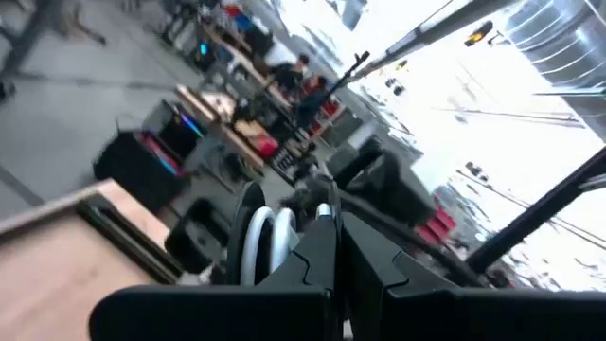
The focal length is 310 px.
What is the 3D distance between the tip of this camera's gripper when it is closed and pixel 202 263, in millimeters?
142

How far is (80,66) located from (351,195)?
11.185 ft

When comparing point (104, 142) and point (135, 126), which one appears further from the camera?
point (135, 126)

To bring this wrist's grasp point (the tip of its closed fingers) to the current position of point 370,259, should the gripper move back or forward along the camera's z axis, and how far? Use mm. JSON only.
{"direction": "back", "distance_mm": 40}

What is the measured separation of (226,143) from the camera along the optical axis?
2.165m

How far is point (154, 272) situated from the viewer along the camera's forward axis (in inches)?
28.61

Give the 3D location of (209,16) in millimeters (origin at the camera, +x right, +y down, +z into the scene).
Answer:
(-1520, -2497, 4858)

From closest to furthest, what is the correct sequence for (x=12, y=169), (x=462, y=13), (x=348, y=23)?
(x=12, y=169) < (x=462, y=13) < (x=348, y=23)

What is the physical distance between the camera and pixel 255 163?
2141 mm

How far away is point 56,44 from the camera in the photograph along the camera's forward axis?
9.029ft

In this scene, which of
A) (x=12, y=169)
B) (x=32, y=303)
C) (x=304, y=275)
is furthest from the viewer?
(x=12, y=169)

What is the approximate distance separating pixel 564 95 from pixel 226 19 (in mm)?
4494

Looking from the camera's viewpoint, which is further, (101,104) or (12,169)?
(101,104)

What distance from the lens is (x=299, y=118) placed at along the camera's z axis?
3.395 metres

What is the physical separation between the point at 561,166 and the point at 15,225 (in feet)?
14.745

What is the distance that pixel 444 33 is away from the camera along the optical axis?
2.412 metres

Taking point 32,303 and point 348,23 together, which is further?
point 348,23

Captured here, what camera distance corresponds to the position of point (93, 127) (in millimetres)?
2255

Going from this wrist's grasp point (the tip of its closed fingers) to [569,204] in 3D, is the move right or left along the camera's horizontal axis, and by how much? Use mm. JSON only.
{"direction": "right", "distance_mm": 531}

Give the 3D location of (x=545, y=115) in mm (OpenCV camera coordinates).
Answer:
(2540, -610, 3192)

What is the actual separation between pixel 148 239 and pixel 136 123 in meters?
2.376

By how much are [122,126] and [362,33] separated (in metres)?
3.702

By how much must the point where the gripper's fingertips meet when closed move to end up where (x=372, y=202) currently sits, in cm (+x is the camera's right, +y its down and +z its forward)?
(4.1, 0.3, 12.4)

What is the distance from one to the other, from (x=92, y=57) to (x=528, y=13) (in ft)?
12.602

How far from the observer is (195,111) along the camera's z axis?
2.108 metres

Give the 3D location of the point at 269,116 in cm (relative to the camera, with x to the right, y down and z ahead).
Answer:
(-38.7, -62.0, 334.1)

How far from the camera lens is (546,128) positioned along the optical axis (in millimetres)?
3308
